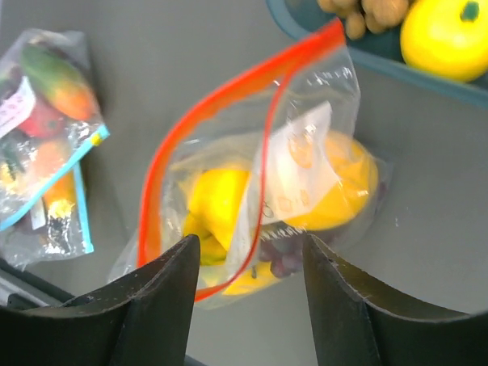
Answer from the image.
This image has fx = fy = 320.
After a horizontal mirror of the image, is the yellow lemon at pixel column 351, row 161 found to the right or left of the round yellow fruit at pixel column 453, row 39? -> right
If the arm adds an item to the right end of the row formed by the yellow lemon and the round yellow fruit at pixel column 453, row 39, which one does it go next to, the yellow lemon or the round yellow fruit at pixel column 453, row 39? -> the round yellow fruit
